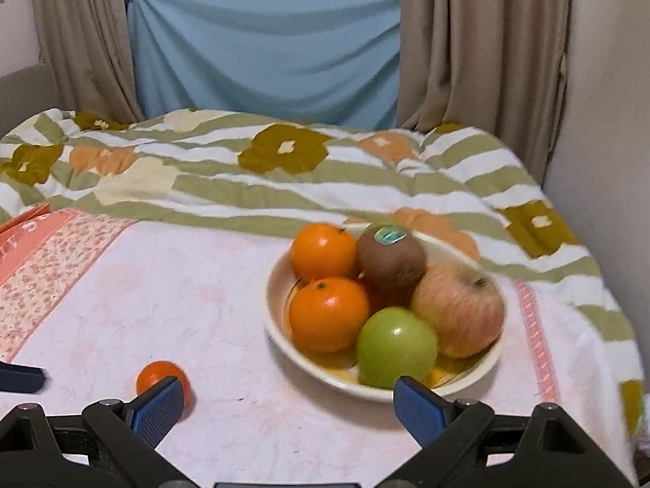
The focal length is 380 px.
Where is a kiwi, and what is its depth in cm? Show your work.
Position in the image: (390, 255)
Opposite edges: (373, 285), (408, 230)
Size in pixels = √((408 - 373)² + (285 - 230)²) = 65 px
Actual size ≈ 4.8 cm
Depth = focal length · actual size / size in pixels = 380 · 4.8 / 65 = 28.1 cm
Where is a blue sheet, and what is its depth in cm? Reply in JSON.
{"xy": [293, 53], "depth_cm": 129.3}
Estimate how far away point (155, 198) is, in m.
0.87
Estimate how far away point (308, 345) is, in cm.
25.9
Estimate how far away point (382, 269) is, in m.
0.26
